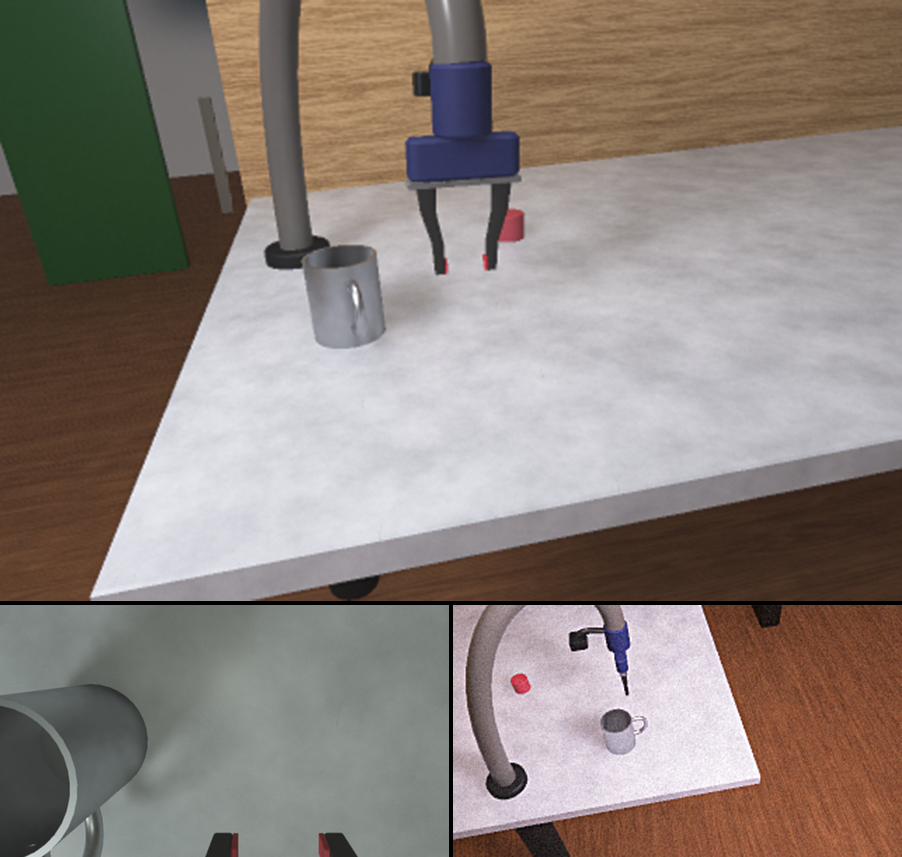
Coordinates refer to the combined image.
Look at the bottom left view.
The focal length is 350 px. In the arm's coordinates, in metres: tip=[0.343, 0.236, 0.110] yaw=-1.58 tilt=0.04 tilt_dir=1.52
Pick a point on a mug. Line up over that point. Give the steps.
Mug: pixel (40, 772)
Where the gripper would land: (275, 790)
Offset right in the image: about -0.147 m
Offset up in the image: about 0.015 m
Image right, in the arm's axes = (cos(yaw), sin(yaw)) = (cos(-1.58), sin(-1.58)) = (-0.009, -1.000)
Image up, in the arm's axes = (-sin(yaw), cos(yaw)) = (1.000, -0.009)
Move = offset right * image right + offset up * image up = -0.147 * (-0.009, -1.000) + 0.015 * (1.000, -0.009) = (0.016, 0.147) m
New position = tip + move = (0.343, 0.236) + (0.016, 0.147) = (0.359, 0.383) m
Distance to move = sqrt(0.016^2 + 0.147^2) = 0.148 m
Lined up to begin with (within 0.02 m)? 0.148 >= 0.02, so no
